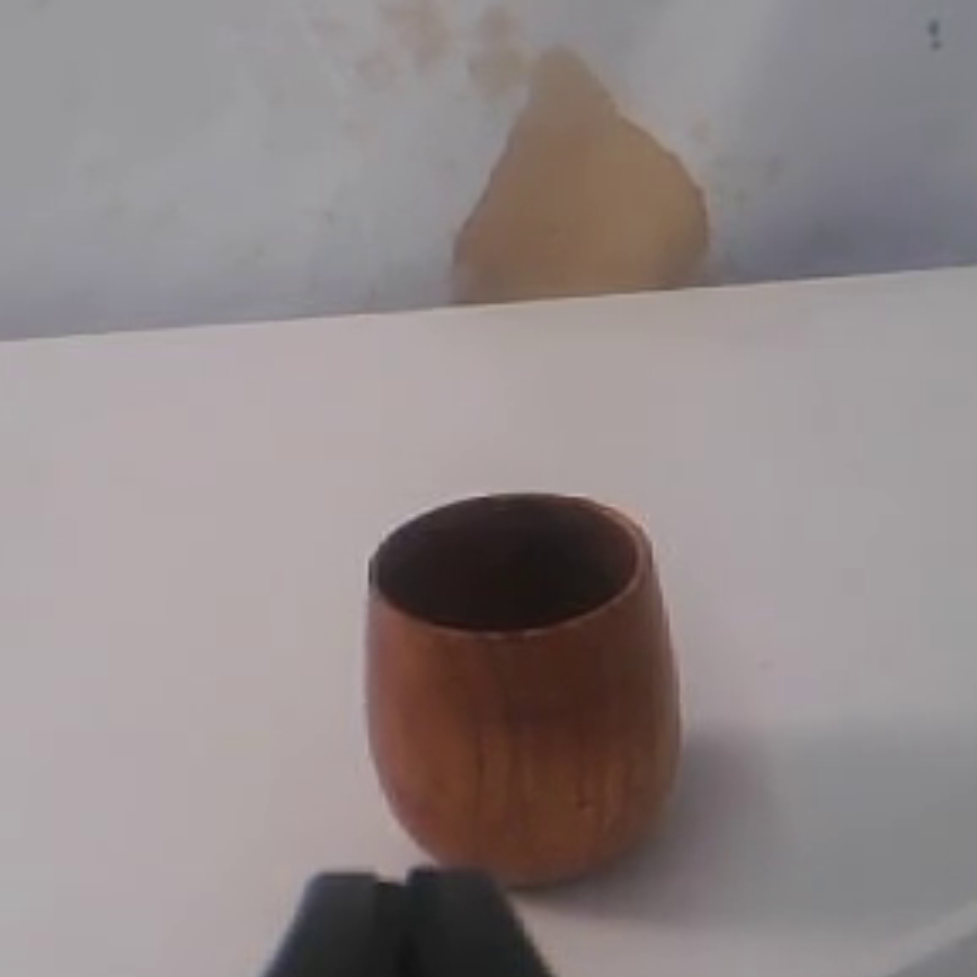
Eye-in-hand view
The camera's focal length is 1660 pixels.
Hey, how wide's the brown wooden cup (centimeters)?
7.2 centimetres

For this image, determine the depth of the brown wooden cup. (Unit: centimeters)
35.9 centimetres

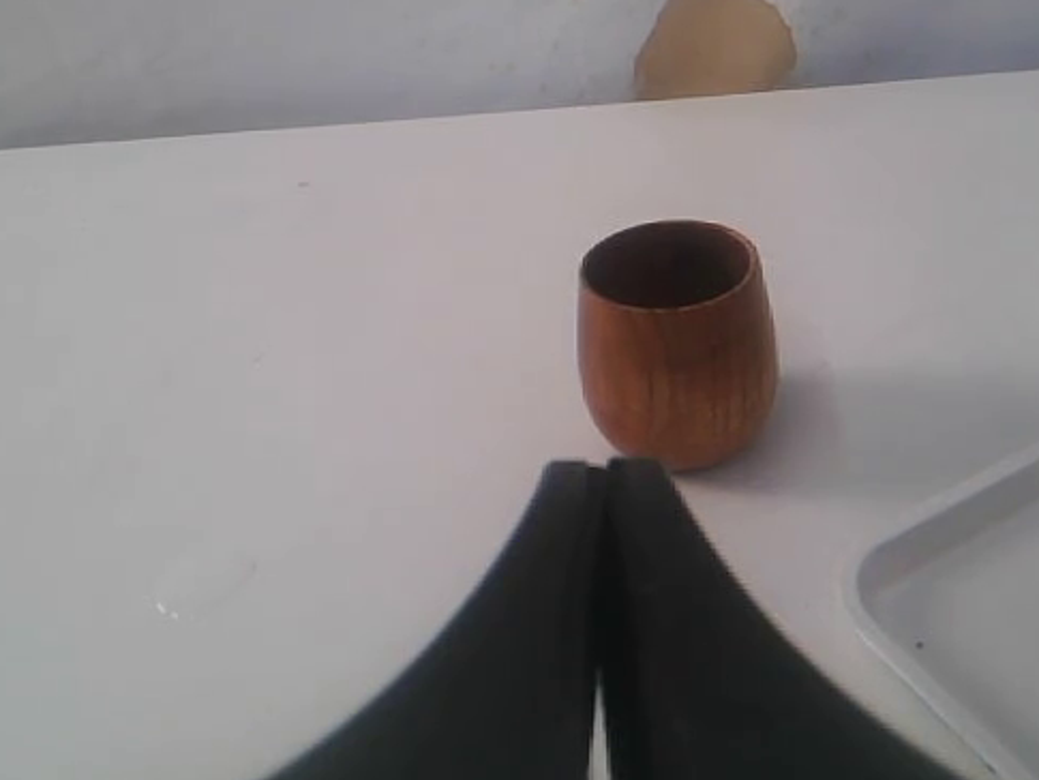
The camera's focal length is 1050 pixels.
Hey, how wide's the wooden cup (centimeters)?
7.3 centimetres

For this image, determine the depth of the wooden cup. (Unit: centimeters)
35.9 centimetres

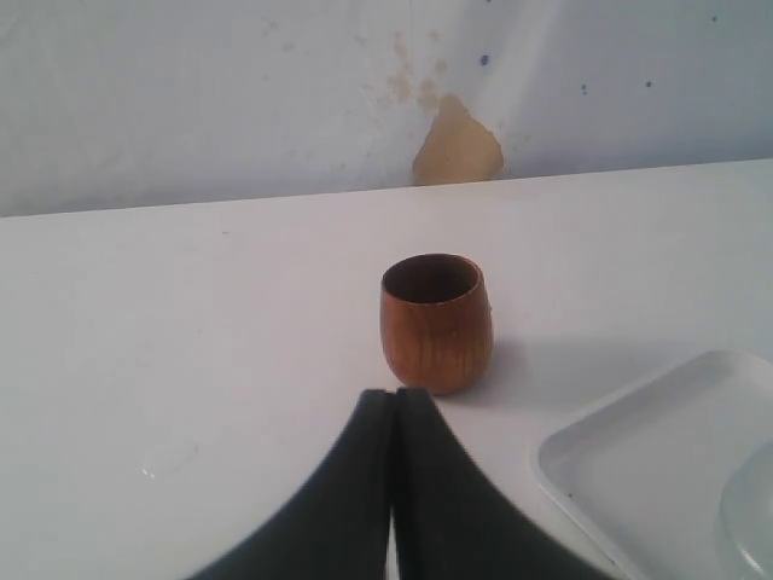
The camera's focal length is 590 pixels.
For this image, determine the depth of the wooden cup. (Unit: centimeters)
36.0 centimetres

